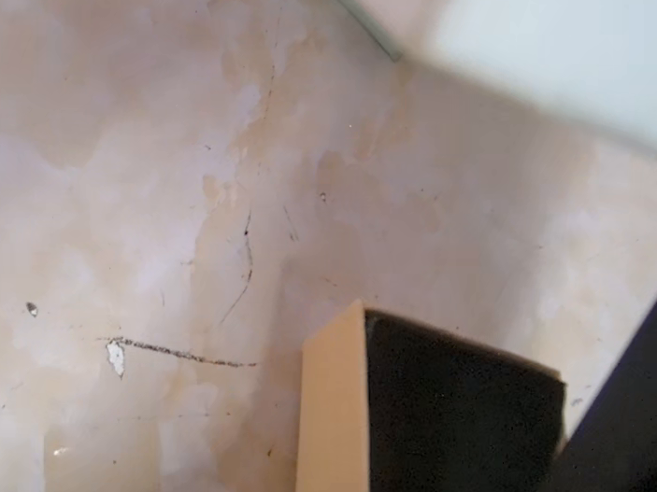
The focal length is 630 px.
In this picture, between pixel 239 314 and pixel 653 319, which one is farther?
pixel 239 314

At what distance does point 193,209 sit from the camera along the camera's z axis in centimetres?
15.7

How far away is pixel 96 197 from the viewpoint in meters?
0.14

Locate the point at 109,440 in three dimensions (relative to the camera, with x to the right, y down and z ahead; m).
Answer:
(-0.046, 0.039, 0.126)

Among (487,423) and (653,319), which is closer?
(653,319)

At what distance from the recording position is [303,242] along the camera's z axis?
0.560 ft

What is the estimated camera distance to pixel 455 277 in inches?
7.55

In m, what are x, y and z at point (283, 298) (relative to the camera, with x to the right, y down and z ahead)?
(-0.012, 0.012, 0.161)

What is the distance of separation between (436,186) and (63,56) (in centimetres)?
11.3

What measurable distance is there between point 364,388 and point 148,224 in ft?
0.20

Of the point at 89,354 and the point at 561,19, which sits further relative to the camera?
the point at 89,354

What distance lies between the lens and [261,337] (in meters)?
0.15

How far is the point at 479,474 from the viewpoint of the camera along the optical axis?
0.14 m

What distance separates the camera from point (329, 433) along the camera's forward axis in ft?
0.44

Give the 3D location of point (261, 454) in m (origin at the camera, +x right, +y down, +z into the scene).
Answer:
(-0.016, 0.044, 0.143)

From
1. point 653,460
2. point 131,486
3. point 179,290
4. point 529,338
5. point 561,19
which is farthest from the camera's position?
point 529,338

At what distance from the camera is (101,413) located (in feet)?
0.41

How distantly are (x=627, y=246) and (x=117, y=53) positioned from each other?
6.51 inches

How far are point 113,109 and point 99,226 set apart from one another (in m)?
0.03

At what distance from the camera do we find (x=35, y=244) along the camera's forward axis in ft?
0.43

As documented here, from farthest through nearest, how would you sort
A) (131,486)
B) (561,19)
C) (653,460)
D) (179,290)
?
(179,290), (131,486), (653,460), (561,19)

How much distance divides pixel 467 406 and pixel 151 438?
0.210 ft

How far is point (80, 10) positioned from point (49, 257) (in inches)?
2.78
